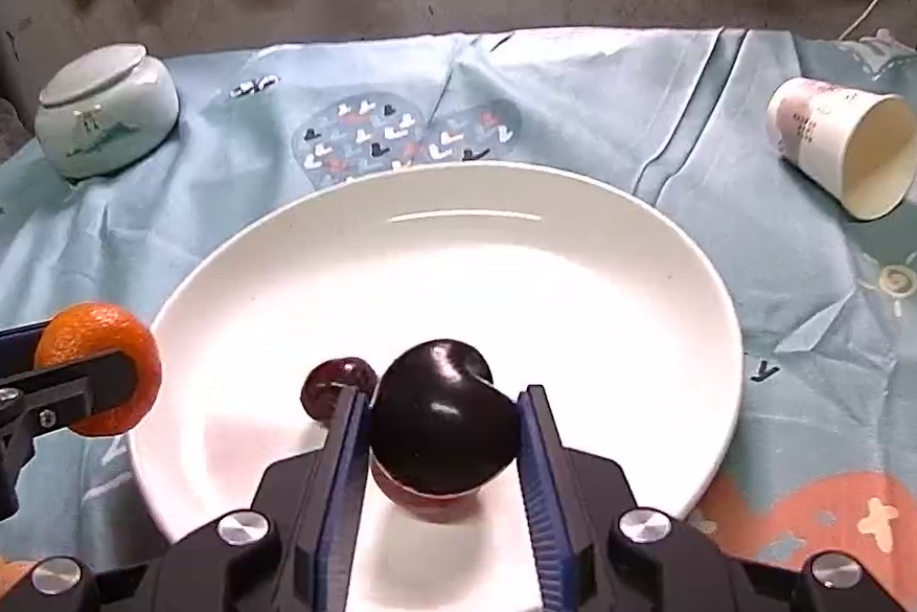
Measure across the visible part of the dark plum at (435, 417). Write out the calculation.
Physical span ~ 3.0 cm
Opposite edges: (396, 359), (480, 485)
Span in the image = sqrt((480 - 396)**2 + (485 - 359)**2) = 151 px
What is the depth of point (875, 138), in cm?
29.0
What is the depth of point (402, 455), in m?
0.116
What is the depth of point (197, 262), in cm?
37.3
